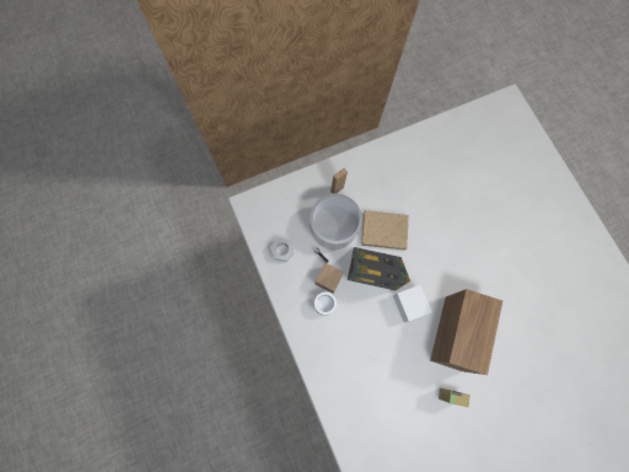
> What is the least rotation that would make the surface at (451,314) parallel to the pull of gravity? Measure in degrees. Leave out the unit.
0
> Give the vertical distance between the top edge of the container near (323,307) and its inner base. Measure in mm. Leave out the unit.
21
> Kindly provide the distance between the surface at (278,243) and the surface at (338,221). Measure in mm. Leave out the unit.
100
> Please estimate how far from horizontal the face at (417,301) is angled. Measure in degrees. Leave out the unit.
0
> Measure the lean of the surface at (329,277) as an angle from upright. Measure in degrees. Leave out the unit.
90
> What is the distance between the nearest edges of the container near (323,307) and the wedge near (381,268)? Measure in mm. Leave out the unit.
35
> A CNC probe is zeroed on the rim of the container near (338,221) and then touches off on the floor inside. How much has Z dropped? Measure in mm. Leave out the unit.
40
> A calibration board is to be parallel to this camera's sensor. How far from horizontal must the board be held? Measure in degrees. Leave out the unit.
15
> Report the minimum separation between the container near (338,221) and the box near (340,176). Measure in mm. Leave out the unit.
14
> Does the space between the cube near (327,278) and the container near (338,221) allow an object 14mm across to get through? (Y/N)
Y
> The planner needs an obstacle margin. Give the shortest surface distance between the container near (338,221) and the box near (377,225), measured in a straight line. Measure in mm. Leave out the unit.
7
